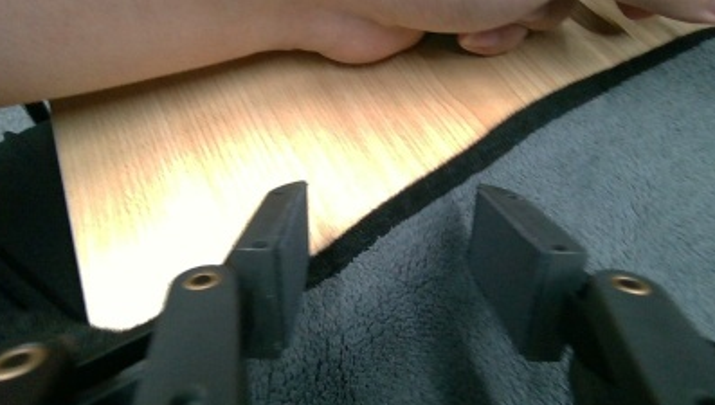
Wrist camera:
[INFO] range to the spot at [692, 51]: 15 centimetres.
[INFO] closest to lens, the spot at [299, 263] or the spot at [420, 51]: The spot at [299, 263].
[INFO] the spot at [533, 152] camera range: 13 centimetres.
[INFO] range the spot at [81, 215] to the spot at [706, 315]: 18 centimetres.
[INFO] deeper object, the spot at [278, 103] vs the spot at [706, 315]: The spot at [278, 103].
